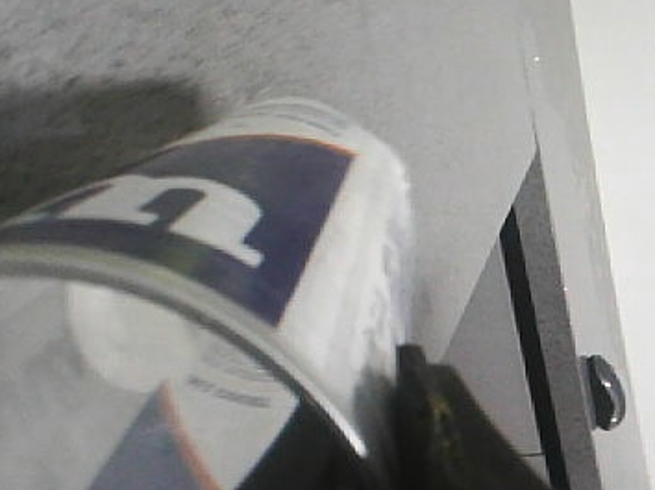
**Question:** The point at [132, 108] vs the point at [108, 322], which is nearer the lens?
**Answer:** the point at [108, 322]

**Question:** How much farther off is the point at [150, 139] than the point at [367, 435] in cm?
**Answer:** 17.2 cm

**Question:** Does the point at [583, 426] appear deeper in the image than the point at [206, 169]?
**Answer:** yes

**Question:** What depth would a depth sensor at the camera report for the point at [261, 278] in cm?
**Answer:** 11.0 cm

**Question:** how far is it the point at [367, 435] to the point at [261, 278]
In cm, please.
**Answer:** 2.3 cm

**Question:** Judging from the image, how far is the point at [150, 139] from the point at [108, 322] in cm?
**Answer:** 10.4 cm

